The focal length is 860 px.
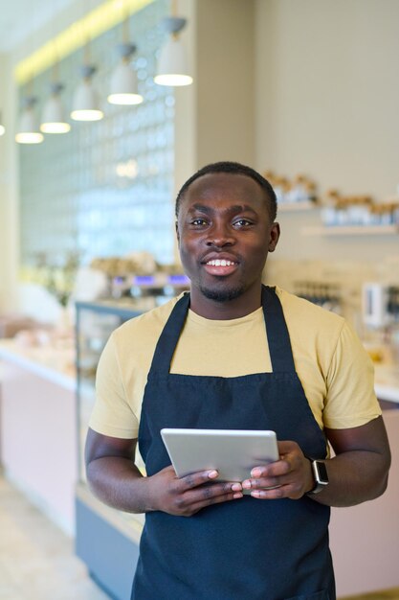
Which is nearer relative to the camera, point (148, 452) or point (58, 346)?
point (148, 452)

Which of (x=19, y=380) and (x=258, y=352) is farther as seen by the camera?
(x=19, y=380)

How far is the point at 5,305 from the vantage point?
10250 millimetres

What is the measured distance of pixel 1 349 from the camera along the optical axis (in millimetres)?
5684

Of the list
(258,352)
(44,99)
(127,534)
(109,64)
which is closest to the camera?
(258,352)

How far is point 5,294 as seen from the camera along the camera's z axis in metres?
10.3

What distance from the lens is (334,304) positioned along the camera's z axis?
5.55 meters

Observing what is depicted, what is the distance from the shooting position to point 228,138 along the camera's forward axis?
21.1 feet

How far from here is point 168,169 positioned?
22.0ft

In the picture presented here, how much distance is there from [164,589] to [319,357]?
0.50m

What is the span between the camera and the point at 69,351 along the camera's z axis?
17.4ft

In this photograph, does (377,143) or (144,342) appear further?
(377,143)

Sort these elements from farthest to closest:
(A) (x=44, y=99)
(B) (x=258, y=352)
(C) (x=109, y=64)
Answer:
(A) (x=44, y=99) > (C) (x=109, y=64) > (B) (x=258, y=352)

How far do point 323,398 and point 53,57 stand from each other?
317 inches

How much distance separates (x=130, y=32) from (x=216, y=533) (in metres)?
6.41

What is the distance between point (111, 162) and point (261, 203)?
6.40m

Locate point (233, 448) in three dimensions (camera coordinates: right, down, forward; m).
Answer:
(0.05, 0.23, 1.31)

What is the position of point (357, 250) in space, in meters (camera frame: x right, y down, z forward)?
(1.00, -0.31, 5.44)

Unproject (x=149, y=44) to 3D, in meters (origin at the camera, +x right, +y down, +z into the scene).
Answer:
(-0.40, -2.06, 6.93)

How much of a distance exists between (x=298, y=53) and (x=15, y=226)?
506 cm

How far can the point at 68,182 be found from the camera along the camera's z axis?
8711mm

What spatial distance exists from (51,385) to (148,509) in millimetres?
3240

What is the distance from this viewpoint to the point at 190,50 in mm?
6270
